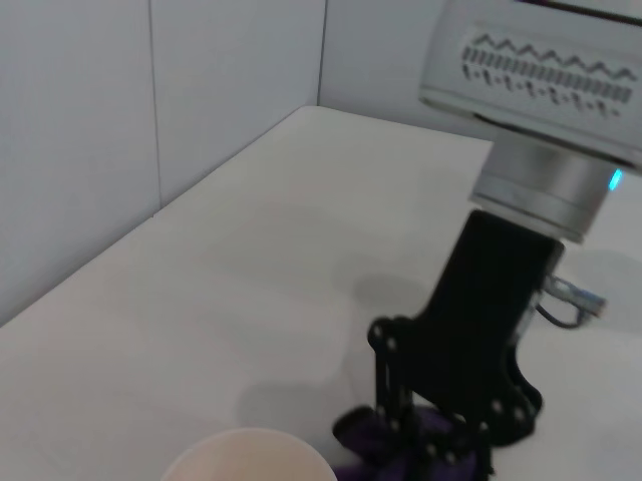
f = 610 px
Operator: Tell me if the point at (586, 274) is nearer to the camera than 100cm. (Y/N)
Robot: Y
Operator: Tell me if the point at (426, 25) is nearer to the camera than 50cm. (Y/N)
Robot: N
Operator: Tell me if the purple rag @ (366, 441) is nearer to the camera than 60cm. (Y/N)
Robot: Y
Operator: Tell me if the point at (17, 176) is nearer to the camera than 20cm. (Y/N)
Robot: N
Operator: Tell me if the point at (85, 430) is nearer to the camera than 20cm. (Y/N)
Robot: N
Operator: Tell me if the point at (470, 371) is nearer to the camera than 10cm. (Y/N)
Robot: N
